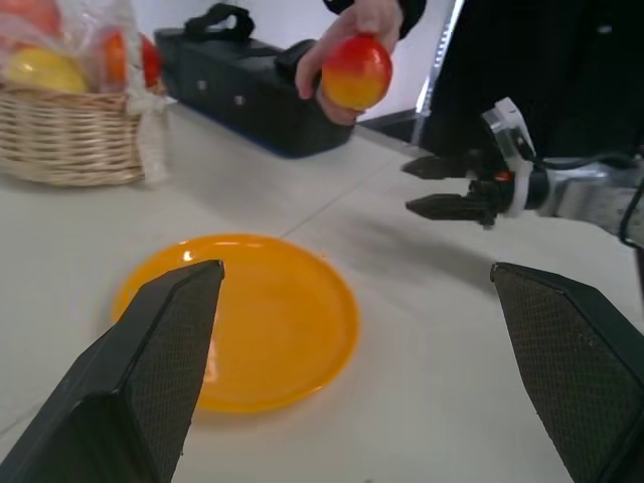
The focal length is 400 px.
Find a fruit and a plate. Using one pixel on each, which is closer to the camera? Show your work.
Fruit: pixel (354, 70), depth ≈ 37.7 cm
Plate: pixel (253, 322), depth ≈ 32.9 cm
Compare the depths: 32.9 < 37.7
Closer to the camera: plate
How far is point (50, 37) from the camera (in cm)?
36.0
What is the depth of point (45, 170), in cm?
39.9
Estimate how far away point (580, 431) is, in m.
0.07
